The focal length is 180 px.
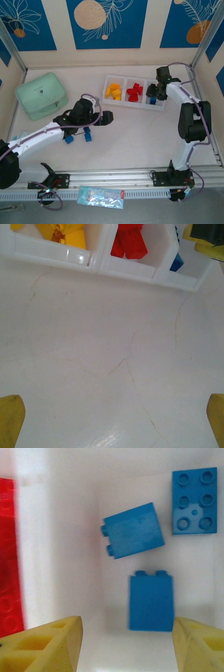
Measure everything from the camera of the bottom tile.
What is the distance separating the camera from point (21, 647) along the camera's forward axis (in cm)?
6.9

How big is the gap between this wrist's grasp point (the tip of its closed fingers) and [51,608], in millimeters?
42

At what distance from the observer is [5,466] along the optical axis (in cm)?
13.2

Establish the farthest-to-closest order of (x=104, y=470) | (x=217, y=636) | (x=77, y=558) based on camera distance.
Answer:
(x=104, y=470)
(x=77, y=558)
(x=217, y=636)

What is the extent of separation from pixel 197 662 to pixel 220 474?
12.1 cm

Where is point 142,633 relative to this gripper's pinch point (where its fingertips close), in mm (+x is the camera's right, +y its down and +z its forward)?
(20, 35, 74)

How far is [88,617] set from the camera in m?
0.139

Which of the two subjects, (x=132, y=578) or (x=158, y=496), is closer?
(x=132, y=578)

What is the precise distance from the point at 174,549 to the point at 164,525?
0.89 inches

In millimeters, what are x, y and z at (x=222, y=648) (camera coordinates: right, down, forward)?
(44, 35, 69)

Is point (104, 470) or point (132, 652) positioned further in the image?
point (132, 652)

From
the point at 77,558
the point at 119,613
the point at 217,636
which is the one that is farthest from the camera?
the point at 119,613

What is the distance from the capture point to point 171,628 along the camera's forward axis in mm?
128

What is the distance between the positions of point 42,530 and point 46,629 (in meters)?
0.051

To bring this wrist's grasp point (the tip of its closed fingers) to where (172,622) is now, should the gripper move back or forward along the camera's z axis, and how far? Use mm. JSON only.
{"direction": "forward", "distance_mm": 34}

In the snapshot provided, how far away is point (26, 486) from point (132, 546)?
0.074 metres

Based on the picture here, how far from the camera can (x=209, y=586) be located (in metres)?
0.148

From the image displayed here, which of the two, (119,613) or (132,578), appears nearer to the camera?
(132,578)

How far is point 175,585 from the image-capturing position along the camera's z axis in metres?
0.156

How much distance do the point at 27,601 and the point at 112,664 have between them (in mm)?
118

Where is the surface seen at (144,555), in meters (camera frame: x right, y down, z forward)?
(0.029, -0.004, 0.162)

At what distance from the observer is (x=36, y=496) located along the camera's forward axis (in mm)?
101

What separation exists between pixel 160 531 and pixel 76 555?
0.060 metres

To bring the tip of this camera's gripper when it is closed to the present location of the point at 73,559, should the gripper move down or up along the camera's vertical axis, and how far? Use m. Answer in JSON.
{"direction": "up", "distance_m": 0.034}

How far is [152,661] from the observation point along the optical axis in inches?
6.57

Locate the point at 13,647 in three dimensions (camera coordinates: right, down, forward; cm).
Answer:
(-3.4, 3.0, 6.5)

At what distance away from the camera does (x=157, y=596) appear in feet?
0.426
